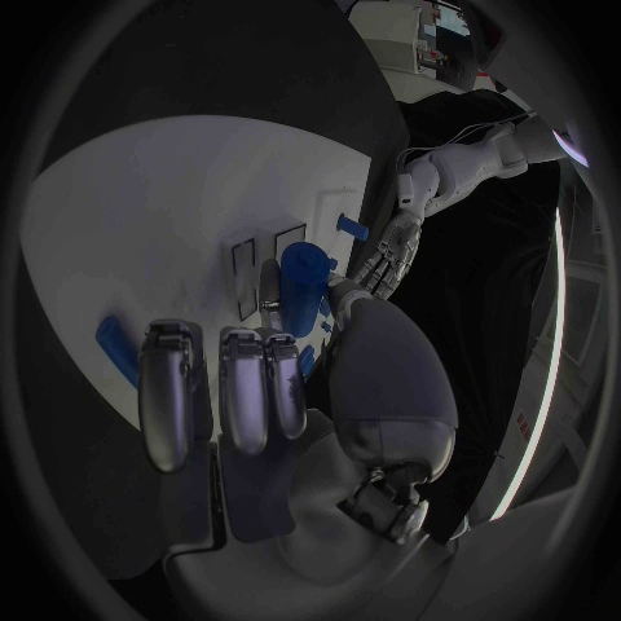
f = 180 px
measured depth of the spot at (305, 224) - 167 millimeters
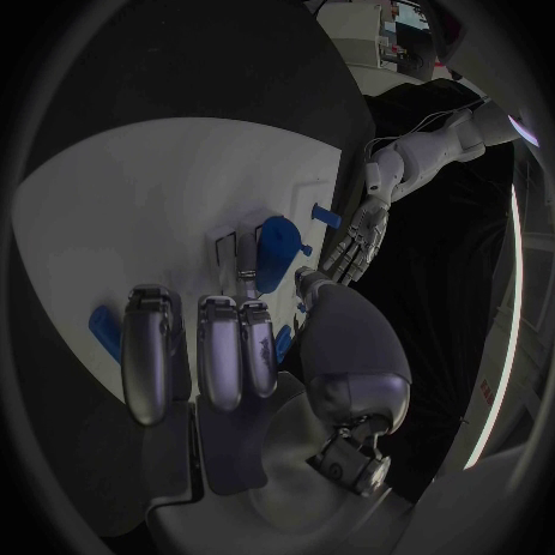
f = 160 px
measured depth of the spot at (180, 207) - 82 millimeters
